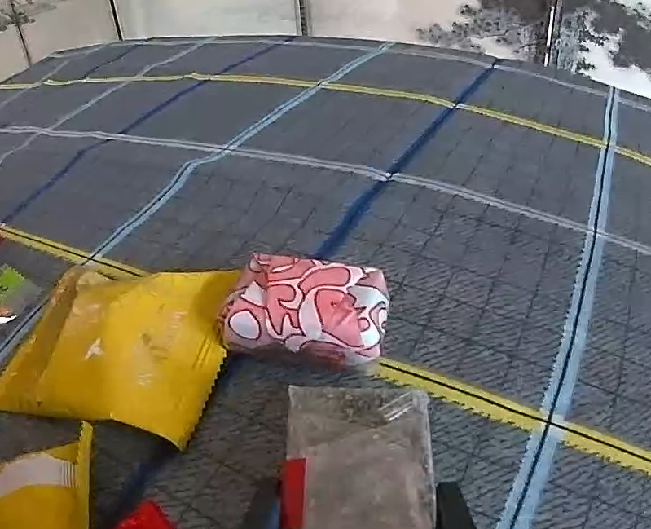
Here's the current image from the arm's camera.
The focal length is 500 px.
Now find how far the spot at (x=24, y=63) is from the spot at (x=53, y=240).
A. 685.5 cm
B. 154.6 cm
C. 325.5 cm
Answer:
B
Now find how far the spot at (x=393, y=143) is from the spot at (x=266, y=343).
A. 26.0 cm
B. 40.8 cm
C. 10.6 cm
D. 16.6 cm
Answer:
D
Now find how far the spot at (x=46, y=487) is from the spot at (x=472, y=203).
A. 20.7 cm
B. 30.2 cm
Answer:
A
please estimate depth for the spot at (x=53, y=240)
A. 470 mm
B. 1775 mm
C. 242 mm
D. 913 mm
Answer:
C
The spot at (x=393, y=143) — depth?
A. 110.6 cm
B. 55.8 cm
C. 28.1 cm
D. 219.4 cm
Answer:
C
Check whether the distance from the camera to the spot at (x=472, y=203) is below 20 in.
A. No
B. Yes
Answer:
B
